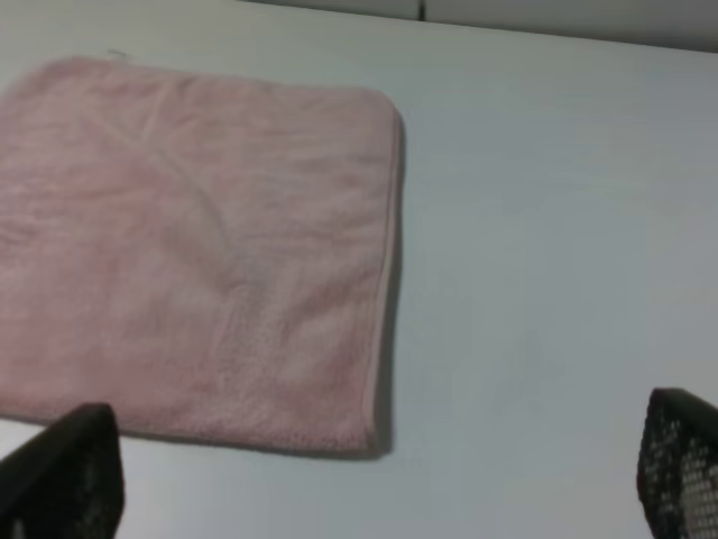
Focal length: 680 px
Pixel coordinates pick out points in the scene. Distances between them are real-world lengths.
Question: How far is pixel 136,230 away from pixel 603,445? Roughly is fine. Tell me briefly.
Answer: Looks like 333mm.

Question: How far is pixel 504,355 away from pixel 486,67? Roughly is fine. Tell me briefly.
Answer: Looks like 293mm.

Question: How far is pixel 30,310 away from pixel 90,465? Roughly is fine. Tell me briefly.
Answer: Looks like 381mm.

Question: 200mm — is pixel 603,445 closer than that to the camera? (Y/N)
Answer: N

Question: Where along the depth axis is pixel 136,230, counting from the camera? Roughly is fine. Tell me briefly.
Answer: Depth: 478mm.

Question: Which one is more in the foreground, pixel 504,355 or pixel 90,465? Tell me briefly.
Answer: Pixel 90,465 is nearer.

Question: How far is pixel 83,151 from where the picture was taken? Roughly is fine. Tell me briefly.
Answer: Depth: 528mm.

